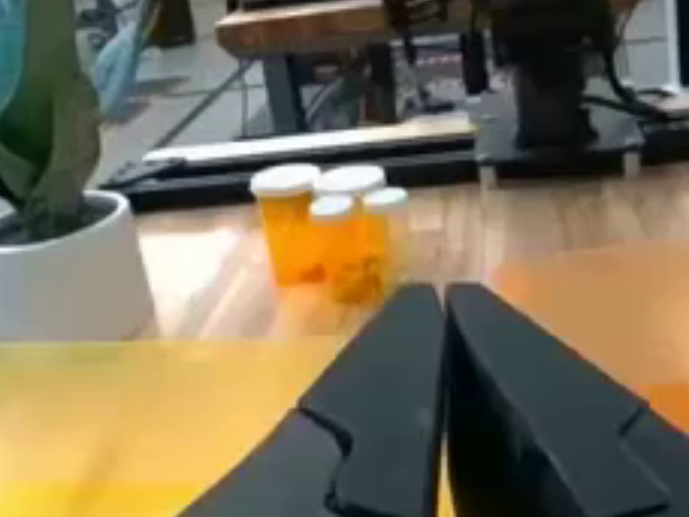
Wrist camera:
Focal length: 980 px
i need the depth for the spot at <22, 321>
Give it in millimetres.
593 millimetres

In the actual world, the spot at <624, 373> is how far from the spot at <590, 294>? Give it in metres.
0.045 metres

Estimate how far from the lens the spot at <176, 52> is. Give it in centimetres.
553.4 centimetres

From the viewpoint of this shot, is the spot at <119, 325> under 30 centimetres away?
no

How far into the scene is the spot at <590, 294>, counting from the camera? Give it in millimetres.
455 millimetres

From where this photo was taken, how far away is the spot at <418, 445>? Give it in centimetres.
7.0 centimetres

